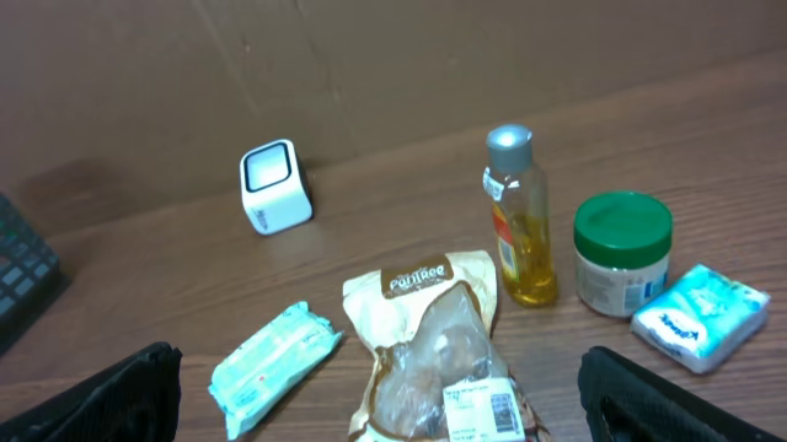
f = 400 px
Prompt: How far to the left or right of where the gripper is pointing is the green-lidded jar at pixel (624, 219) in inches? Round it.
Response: 7 inches to the right.

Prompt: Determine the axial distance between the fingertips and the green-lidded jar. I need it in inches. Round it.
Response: Approximately 8 inches.

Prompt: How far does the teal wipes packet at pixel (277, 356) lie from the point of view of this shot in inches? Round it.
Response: Approximately 15 inches.

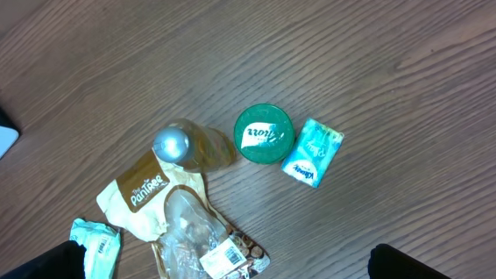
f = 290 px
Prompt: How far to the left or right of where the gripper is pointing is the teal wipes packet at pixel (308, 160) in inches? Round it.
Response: 4 inches to the right.

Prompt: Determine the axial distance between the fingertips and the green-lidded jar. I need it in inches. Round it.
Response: Approximately 8 inches.

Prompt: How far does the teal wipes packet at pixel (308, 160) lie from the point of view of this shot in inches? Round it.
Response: Approximately 14 inches.

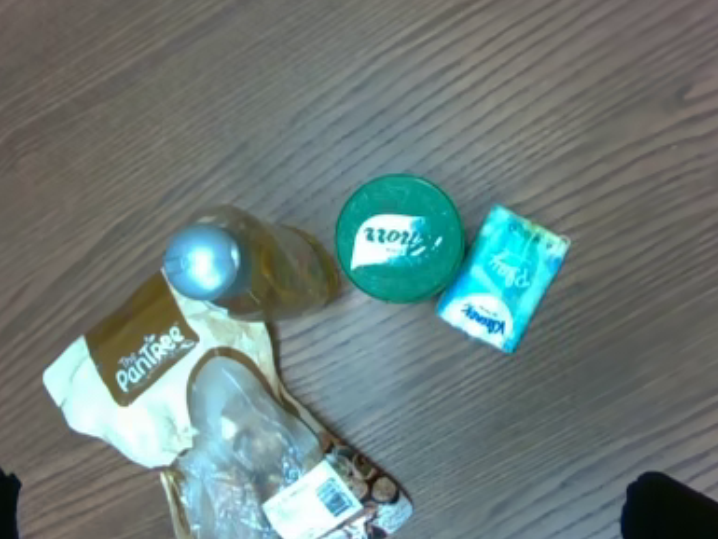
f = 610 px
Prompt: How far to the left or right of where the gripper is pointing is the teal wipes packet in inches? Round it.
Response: 4 inches to the right.

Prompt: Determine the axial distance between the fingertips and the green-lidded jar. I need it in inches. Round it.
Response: Approximately 8 inches.

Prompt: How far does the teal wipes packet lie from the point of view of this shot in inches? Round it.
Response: Approximately 14 inches.

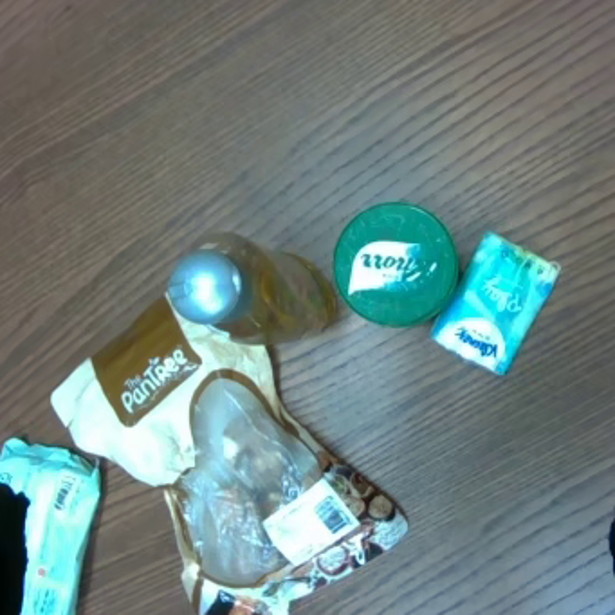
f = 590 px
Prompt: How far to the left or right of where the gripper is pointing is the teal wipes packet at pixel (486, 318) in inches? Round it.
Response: 4 inches to the right.

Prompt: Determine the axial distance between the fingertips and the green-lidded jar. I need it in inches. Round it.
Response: Approximately 8 inches.

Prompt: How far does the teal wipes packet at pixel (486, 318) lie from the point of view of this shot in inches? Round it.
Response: Approximately 14 inches.

